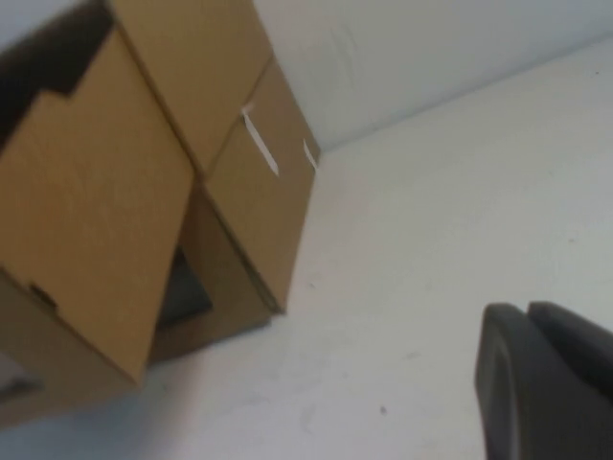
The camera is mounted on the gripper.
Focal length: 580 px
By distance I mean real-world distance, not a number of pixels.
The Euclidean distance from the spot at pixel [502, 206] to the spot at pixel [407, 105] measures 0.338 m.
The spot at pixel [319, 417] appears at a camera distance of 0.411 m.
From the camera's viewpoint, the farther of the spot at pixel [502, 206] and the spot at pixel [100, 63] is the spot at pixel [502, 206].
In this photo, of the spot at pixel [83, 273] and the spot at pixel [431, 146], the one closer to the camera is the spot at pixel [83, 273].
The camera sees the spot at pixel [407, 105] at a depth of 0.811 m.
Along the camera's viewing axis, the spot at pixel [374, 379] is 0.413 m out.
